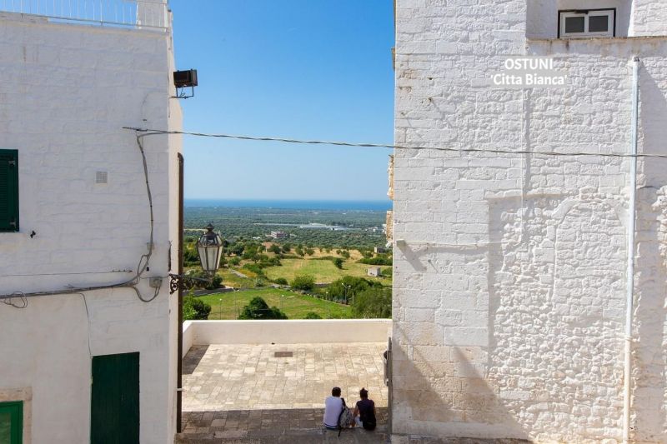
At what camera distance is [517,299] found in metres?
6.91

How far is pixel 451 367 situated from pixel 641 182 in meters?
3.83

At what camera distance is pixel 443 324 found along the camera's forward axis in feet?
23.0

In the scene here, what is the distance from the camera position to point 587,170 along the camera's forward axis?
6.80m

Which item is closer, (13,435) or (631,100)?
(13,435)

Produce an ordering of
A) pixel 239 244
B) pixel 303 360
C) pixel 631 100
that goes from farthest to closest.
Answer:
pixel 239 244, pixel 303 360, pixel 631 100

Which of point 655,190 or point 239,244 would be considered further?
point 239,244

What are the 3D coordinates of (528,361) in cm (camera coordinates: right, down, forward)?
(287, 206, 691)

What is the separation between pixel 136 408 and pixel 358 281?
83.2ft

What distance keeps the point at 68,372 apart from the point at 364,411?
4.17 m

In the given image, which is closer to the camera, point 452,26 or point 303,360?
point 452,26

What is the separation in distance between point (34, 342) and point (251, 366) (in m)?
4.98

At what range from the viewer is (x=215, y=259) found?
6371mm

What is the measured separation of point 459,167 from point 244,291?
26270 mm

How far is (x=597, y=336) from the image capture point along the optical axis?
6812 millimetres

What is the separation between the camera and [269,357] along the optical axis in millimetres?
10531

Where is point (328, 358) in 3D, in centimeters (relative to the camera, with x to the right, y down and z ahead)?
(-10, 307, 1052)

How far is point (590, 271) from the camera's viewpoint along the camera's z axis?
6809 mm

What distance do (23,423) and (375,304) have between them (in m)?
13.8

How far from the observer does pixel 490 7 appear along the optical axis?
692 cm

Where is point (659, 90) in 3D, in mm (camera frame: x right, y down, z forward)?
(4637, -1876, 6664)

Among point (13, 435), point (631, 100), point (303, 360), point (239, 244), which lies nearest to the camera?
point (13, 435)

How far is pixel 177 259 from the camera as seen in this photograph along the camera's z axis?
746cm
